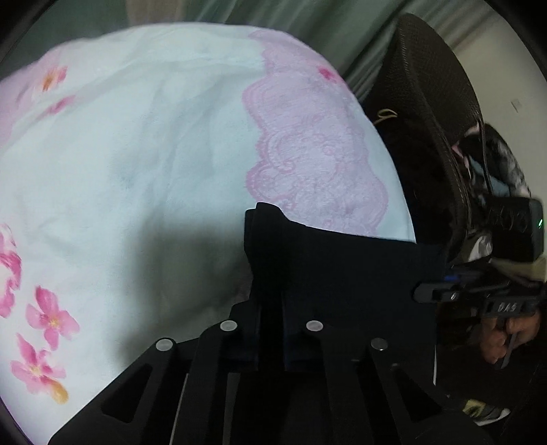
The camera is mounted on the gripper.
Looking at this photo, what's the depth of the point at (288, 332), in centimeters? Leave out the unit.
7.8
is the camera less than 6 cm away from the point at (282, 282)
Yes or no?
no
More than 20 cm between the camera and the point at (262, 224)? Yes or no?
no
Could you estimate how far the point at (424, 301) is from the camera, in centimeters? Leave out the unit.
14.2
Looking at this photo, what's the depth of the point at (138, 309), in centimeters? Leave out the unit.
9.4
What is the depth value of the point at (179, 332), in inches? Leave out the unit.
4.0
